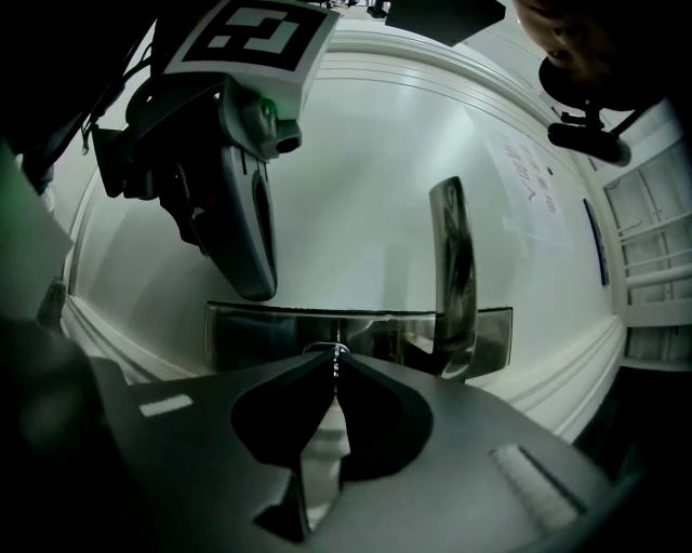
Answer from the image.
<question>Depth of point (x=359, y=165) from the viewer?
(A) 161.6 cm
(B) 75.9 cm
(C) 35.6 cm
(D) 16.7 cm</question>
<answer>D</answer>
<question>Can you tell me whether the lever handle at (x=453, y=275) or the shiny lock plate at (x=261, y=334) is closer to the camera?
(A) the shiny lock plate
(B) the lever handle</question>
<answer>B</answer>
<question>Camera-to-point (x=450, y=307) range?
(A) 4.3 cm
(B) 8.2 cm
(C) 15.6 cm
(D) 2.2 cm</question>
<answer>B</answer>
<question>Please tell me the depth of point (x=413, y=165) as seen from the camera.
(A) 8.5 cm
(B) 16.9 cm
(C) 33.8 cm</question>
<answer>B</answer>
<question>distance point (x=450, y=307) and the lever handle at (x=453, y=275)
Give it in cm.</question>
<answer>1.8 cm</answer>
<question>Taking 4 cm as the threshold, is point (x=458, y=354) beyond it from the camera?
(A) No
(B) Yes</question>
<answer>B</answer>
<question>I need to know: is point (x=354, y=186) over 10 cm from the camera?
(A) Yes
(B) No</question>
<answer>A</answer>
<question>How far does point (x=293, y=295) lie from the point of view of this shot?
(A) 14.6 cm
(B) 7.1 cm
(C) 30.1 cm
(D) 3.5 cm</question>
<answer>A</answer>
